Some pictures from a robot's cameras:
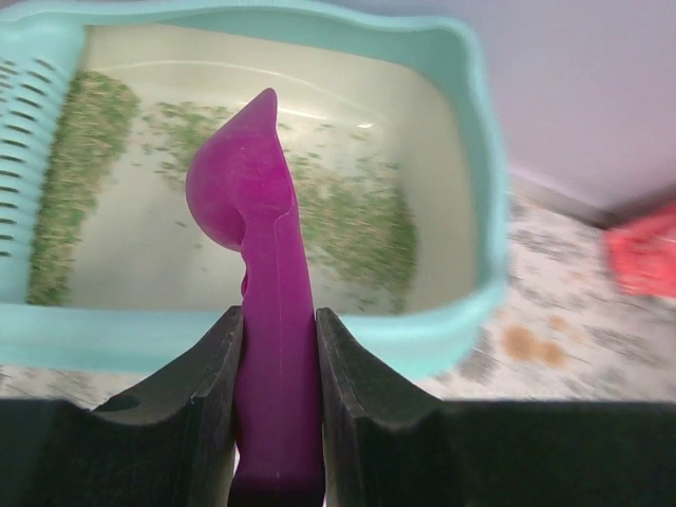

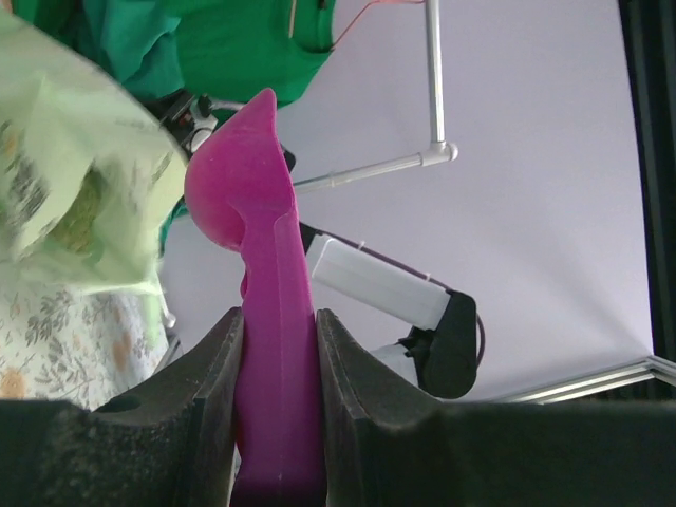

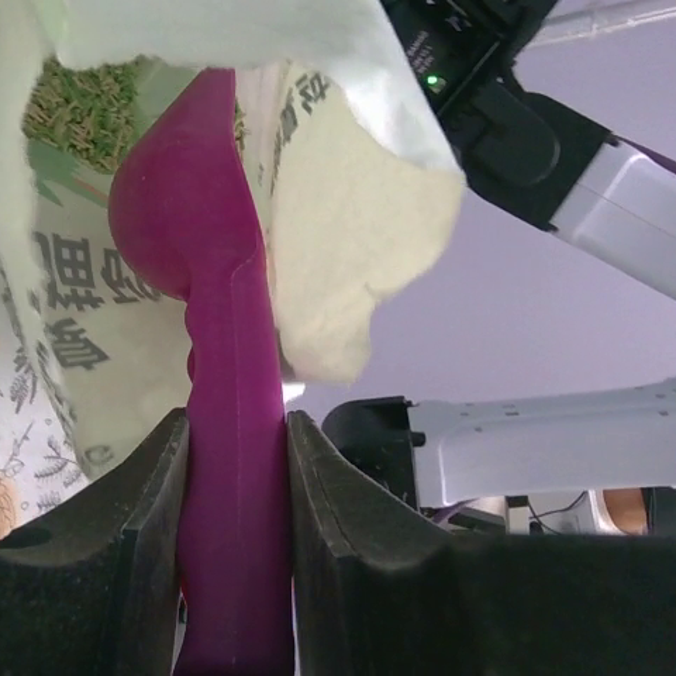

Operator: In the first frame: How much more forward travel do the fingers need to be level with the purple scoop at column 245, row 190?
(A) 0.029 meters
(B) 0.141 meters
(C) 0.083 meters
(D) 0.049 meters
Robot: D
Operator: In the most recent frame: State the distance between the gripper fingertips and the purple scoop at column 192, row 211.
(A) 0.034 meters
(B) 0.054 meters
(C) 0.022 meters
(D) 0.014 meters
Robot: B
